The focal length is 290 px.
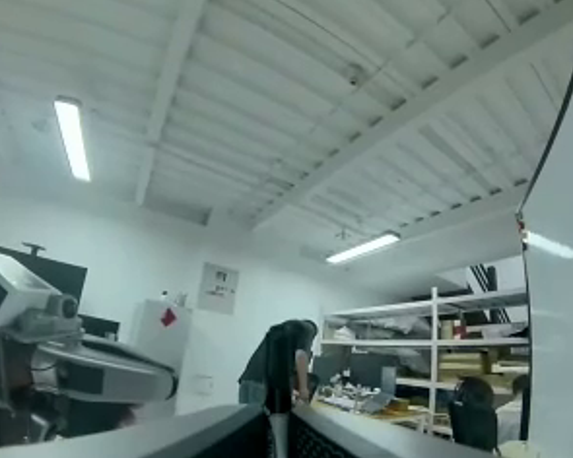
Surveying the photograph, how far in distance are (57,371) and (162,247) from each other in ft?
11.082

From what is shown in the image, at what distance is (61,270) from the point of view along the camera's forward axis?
2384mm

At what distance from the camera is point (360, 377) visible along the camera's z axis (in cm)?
273.2

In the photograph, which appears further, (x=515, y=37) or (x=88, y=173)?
(x=88, y=173)

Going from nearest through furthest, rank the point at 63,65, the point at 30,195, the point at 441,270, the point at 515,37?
the point at 515,37
the point at 63,65
the point at 30,195
the point at 441,270

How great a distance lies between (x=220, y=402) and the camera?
2.884 m

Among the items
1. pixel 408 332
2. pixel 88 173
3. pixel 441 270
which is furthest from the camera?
pixel 408 332

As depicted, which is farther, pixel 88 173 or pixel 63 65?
pixel 88 173

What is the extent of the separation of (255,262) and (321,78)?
95.28 inches

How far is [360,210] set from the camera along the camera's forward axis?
3.301 m

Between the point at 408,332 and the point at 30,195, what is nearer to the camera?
the point at 30,195

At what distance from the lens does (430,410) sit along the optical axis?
7.263 feet

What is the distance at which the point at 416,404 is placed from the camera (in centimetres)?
257.9

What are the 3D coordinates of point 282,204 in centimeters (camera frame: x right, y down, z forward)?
(-4.0, -25.9, 311.4)

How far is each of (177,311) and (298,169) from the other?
5.871ft

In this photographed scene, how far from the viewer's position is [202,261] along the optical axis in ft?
11.052

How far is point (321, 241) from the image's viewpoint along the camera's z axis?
4124 mm

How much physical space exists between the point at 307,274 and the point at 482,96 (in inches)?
118.65

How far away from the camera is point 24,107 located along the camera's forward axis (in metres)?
2.076

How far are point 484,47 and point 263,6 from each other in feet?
4.025

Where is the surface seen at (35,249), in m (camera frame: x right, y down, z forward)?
(-2.504, 0.143, 2.396)

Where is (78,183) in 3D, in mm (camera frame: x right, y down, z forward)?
(-2406, -584, 3001)

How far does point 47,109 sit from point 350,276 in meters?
4.321
